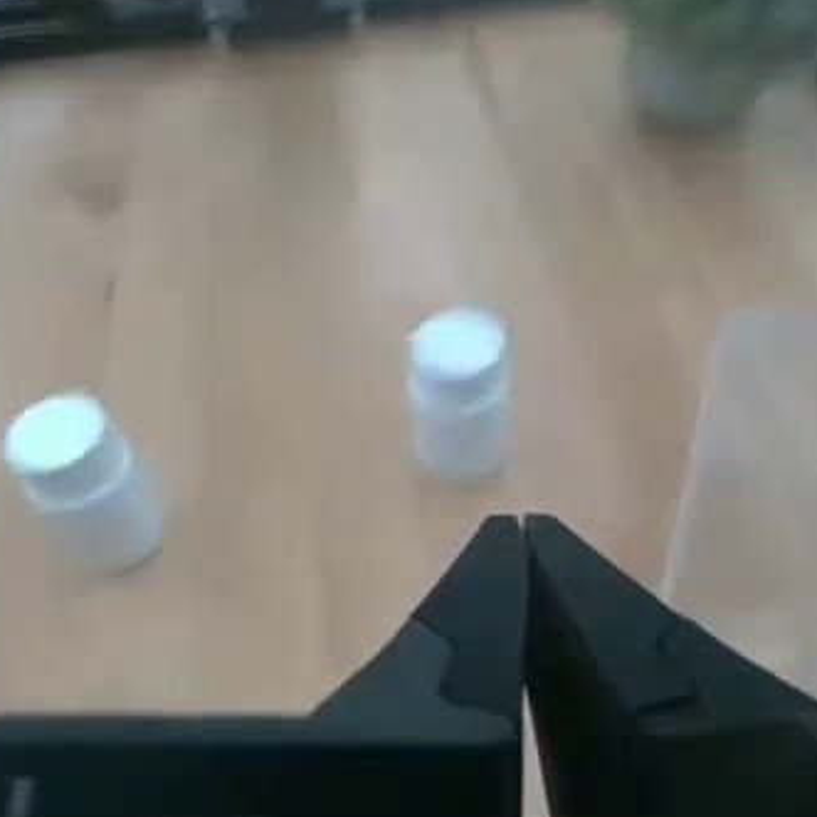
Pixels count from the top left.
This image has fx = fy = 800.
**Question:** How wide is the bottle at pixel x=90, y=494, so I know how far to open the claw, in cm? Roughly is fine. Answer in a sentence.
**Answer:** The physical width of the bottle at pixel x=90, y=494 comes out to 4 centimeters.

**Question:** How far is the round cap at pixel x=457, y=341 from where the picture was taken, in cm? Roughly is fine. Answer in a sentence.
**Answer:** In this image, the depth of the round cap at pixel x=457, y=341 is roughly 31 centimeters.

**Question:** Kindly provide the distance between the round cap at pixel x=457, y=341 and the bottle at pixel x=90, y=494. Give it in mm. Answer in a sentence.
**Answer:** The real-world distance between the round cap at pixel x=457, y=341 and the bottle at pixel x=90, y=494 is approximately 148 millimeters.

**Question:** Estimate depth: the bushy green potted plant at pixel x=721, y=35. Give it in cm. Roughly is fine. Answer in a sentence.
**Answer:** The bushy green potted plant at pixel x=721, y=35 appears at a camera distance of 44 centimeters.

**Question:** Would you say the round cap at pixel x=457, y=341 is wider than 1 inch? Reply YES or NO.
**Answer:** YES

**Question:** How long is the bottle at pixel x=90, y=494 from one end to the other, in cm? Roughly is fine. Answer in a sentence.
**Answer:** The true length of the bottle at pixel x=90, y=494, not its pixel size, is 7 centimeters.

